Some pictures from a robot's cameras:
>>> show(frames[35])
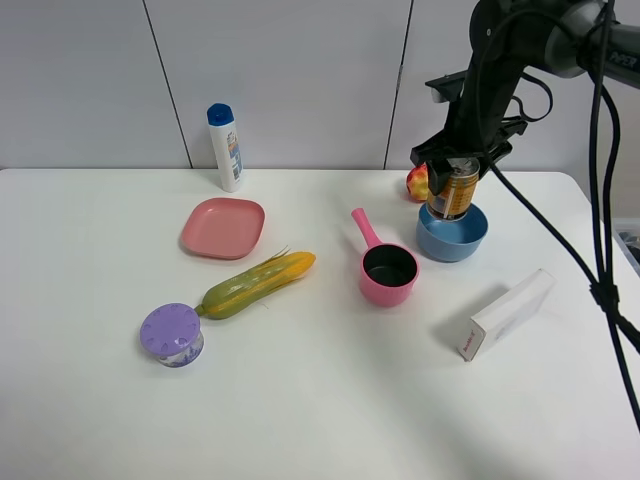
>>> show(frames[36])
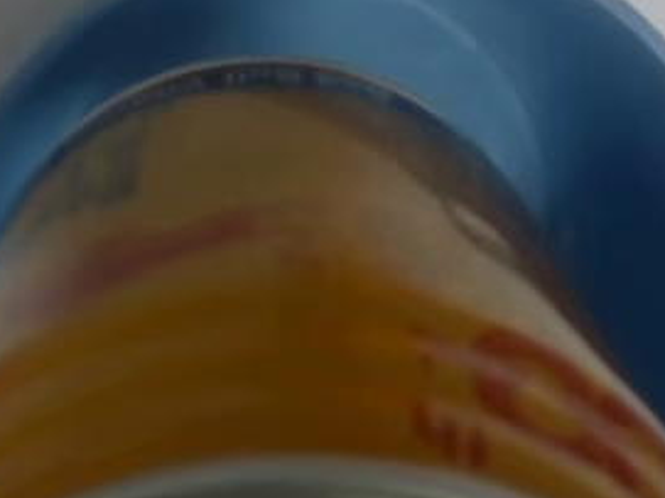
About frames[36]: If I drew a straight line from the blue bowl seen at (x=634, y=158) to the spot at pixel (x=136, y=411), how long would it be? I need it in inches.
6.1 inches

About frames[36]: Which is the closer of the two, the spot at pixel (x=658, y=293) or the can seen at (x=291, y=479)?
The can seen at (x=291, y=479)

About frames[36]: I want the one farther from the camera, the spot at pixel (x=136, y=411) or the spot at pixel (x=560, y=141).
The spot at pixel (x=560, y=141)

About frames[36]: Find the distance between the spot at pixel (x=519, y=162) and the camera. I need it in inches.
9.4 inches

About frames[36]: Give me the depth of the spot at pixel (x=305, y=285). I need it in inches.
3.6 inches

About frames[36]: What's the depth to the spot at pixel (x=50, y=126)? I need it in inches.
9.0 inches

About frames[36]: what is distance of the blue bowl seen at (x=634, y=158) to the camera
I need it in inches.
8.8 inches

